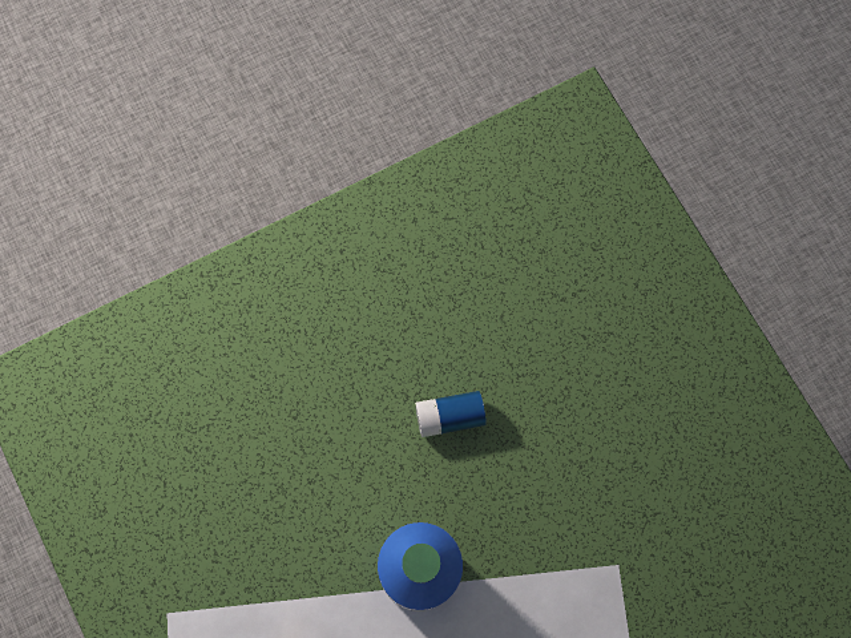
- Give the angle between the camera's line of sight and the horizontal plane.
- 75°
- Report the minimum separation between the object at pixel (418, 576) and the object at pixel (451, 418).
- 8.5 cm
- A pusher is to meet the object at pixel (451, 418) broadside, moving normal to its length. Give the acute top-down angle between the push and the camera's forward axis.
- 11°
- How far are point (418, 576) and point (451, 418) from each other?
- 19.0 cm
